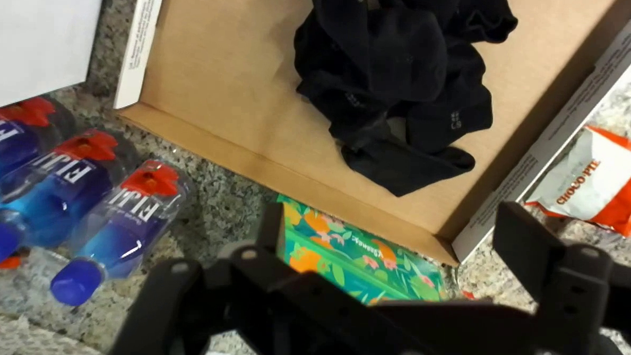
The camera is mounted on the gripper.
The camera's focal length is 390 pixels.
How far from the spot at (580,312) is the spot at (534,130)? Answer in millimeters.

~354 mm

What is the depth value of the spot at (13,65)? Answer in millimeters.

~310 mm

Camera-to-spot at (307,61) range? Answer in millimeters.

~346 mm

Compute the norm of the vector from the spot at (65,224) to the spot at (307,61). Answer in millimeters.

~250 mm

